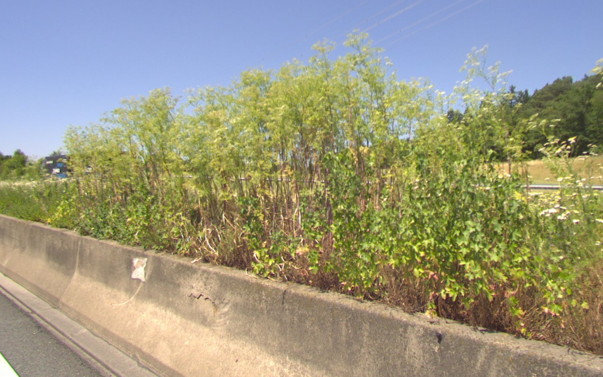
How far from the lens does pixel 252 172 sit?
10.9ft

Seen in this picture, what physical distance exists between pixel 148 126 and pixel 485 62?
3263 millimetres

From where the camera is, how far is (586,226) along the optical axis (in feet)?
7.45

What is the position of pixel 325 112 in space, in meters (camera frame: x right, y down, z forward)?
(0.21, -0.65, 3.61)

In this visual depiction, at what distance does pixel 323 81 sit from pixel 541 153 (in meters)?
1.80

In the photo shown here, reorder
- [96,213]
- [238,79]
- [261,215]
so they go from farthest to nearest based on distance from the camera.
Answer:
1. [96,213]
2. [238,79]
3. [261,215]

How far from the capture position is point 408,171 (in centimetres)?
281

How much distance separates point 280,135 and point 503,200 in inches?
74.8

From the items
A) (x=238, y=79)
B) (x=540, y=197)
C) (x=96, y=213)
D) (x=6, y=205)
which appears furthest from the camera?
(x=6, y=205)

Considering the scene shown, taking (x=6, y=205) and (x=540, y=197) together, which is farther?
(x=6, y=205)

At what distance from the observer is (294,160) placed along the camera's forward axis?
2.99 m

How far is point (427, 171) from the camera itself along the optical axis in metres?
2.65

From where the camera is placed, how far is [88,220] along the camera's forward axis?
18.4ft

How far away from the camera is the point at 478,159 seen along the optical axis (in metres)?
2.50

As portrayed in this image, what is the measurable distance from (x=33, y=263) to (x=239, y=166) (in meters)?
4.53

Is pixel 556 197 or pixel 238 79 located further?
pixel 238 79

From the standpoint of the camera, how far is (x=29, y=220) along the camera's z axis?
7.21m

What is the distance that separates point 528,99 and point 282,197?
197 centimetres

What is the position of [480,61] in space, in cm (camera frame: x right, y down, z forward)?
(117, -80, 265)

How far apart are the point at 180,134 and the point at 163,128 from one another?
29 cm

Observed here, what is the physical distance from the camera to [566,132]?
2.77m

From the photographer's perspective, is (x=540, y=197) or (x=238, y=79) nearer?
(x=540, y=197)

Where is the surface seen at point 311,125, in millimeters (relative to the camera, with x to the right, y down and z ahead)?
(76, -452, 3062)
